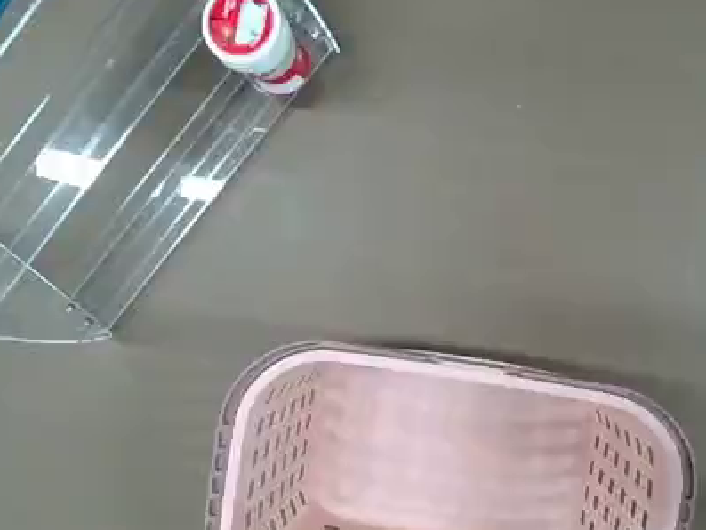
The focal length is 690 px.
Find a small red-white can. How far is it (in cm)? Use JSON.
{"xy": [248, 31], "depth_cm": 45.6}
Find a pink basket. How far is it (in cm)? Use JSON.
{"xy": [425, 507], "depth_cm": 60.6}
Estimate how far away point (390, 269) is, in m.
0.590
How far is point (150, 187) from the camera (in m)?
0.581
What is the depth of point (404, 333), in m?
0.595
